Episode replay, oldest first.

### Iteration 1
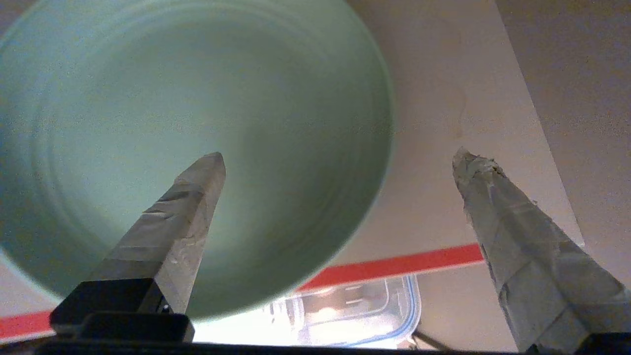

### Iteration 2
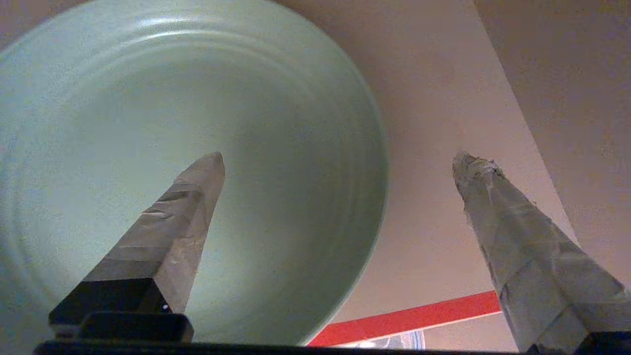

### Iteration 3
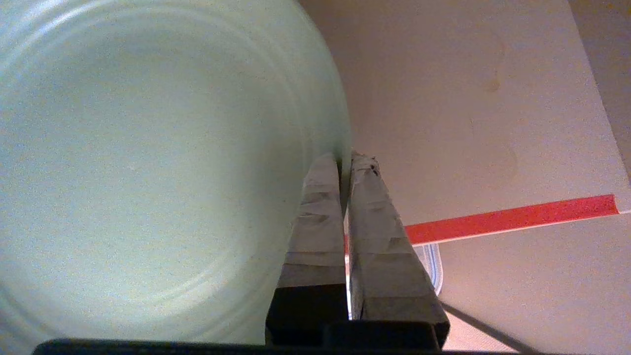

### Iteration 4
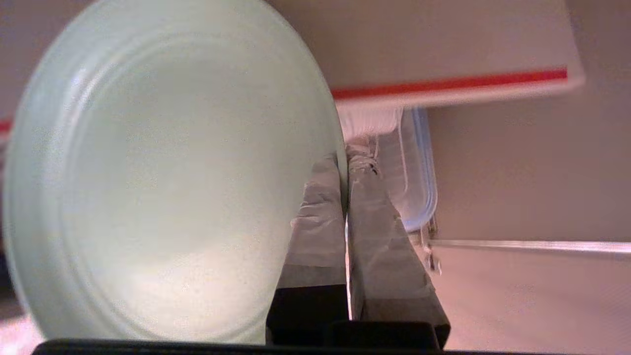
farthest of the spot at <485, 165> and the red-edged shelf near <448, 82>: the spot at <485, 165>
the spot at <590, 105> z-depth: 17.3 centimeters
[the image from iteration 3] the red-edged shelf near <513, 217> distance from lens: 14.8 centimeters
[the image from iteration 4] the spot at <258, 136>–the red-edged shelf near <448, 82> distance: 11.9 centimeters
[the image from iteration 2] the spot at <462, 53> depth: 19.4 centimeters
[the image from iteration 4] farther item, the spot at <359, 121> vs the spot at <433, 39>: the spot at <359, 121>
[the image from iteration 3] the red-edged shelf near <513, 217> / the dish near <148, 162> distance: 17.7 centimeters
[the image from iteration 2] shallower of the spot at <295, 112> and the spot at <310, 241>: the spot at <310, 241>
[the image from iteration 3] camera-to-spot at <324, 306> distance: 6.9 centimeters
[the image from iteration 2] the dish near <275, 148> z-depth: 16.6 centimeters
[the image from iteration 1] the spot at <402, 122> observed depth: 17.9 centimeters
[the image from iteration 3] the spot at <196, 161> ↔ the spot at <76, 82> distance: 7.0 centimeters
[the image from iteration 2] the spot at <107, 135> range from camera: 16.7 centimeters
